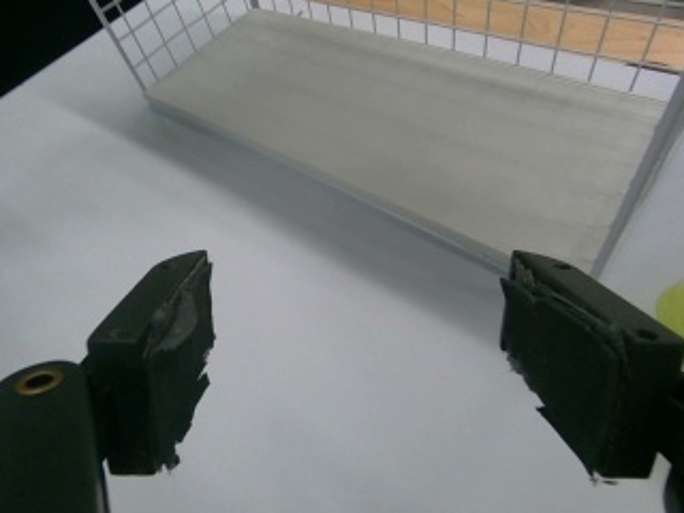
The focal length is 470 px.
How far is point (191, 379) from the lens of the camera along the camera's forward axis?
85 millimetres

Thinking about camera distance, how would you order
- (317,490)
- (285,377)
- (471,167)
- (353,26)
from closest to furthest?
(317,490) → (285,377) → (471,167) → (353,26)

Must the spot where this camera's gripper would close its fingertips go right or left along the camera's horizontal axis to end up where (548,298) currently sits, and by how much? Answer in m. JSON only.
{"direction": "right", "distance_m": 0.034}

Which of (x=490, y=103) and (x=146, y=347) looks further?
(x=490, y=103)

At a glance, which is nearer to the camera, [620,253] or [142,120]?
[620,253]

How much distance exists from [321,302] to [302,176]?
0.106 meters

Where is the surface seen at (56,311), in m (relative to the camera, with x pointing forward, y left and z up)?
(0.305, 0.194, -0.037)

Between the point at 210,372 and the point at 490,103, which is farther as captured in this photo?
the point at 490,103

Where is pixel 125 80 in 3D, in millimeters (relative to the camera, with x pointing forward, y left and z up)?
(462, 222, 181)

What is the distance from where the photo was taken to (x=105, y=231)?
340 mm

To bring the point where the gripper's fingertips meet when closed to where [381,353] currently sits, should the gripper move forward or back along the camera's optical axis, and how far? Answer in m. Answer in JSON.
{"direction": "forward", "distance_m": 0.136}

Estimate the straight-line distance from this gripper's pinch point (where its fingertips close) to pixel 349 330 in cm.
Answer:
15.1

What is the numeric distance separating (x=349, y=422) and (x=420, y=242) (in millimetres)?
114

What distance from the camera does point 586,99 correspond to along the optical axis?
0.310 m

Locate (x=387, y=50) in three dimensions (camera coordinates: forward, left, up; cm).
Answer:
(38.1, -3.7, 16.9)

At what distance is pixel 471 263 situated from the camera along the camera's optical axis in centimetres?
27.1

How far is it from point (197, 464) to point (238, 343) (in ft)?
0.221

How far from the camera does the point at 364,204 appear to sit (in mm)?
310

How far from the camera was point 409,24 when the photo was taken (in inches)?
15.61

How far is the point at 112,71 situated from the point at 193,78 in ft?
0.433

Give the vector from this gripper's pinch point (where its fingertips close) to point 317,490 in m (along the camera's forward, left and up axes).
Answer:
(0.104, 0.015, -0.103)

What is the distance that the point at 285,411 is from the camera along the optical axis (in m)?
0.240

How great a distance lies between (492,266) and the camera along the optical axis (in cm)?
26.5

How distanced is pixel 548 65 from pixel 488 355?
0.730 ft

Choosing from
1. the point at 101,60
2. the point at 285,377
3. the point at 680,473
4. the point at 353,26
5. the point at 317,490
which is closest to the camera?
the point at 680,473

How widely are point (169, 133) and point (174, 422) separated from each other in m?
0.368

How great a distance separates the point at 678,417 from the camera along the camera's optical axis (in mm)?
67
